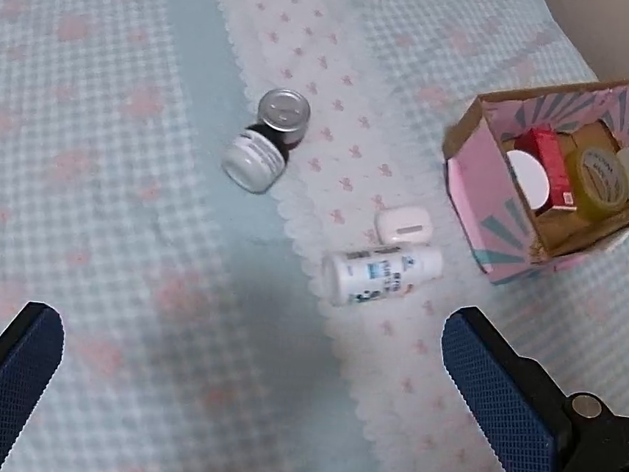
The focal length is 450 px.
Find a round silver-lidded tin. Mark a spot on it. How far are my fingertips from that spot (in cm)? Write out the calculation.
Where the fingertips would meet: at (253, 299), depth: about 13.1 cm
Round silver-lidded tin: at (284, 109), depth: about 44.9 cm
Forward = object depth - fingertip depth = 44.9 - 13.1 = 31.8 cm
Right of the fingertips: about 3.1 cm
Down from the fingertips: about -10.6 cm
Straight-line distance = sqrt(forward^2 + right^2 + down^2) = sqrt(31.8^2 + 3.1^2 + (-10.6)^2) = 33.7 cm
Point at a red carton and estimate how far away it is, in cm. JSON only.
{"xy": [541, 142], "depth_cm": 44.6}
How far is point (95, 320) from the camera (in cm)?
37.2
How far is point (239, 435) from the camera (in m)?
0.34
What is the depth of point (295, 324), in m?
0.39
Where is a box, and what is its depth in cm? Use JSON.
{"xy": [513, 242], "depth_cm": 37.3}
